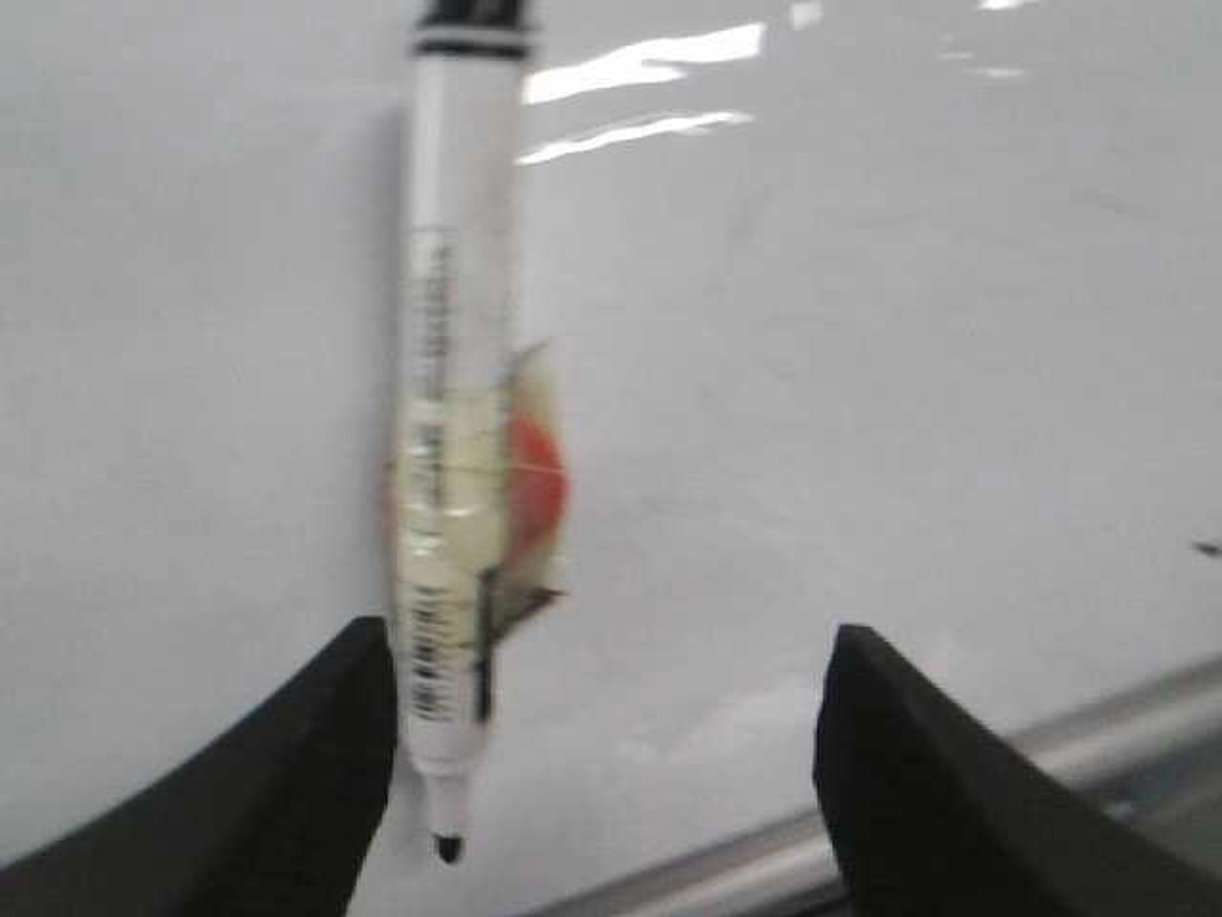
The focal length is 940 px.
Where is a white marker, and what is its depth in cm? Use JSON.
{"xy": [468, 48], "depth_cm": 13.1}
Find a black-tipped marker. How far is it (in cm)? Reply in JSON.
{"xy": [447, 845], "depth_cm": 17.5}
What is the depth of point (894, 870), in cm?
9.0
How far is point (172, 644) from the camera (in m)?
0.161
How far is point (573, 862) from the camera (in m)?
0.198
